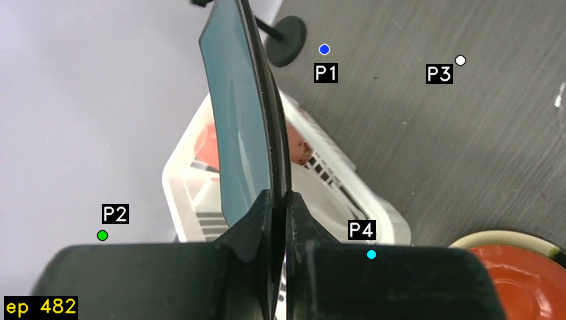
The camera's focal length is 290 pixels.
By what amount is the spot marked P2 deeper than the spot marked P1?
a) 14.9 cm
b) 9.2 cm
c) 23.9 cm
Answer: a)
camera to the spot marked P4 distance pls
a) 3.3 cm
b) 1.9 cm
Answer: a)
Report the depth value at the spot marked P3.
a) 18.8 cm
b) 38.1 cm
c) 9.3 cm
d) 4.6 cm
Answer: b)
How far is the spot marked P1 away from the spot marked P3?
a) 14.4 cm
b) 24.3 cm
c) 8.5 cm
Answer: b)
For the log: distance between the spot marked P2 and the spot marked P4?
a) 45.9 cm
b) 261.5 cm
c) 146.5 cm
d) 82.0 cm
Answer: d)
